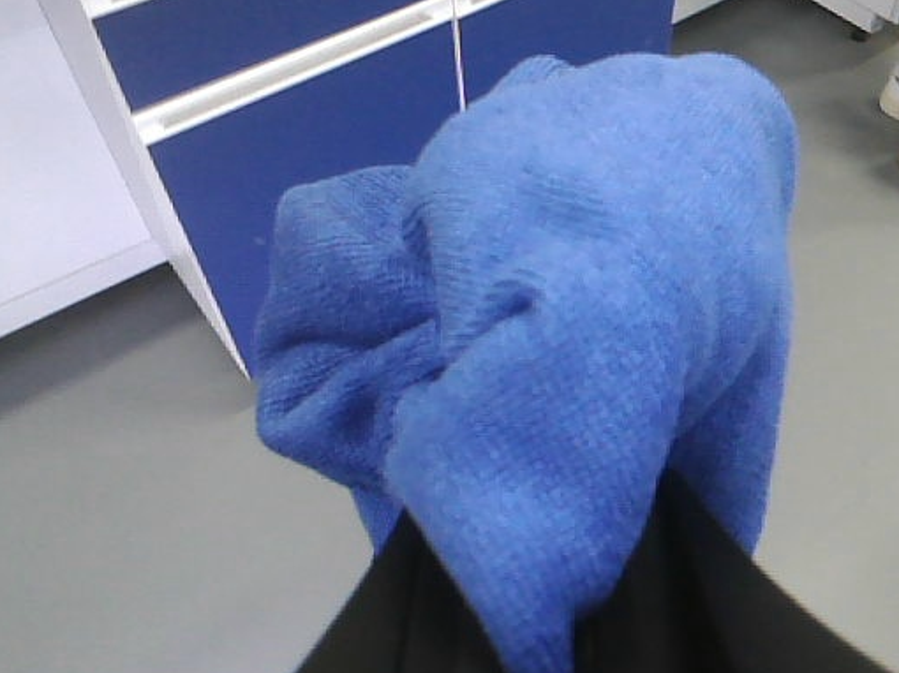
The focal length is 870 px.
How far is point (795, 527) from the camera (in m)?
1.20
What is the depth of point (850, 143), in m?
1.75
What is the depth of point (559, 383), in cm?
8.8
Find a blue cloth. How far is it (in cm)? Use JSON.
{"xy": [549, 347], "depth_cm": 8.8}
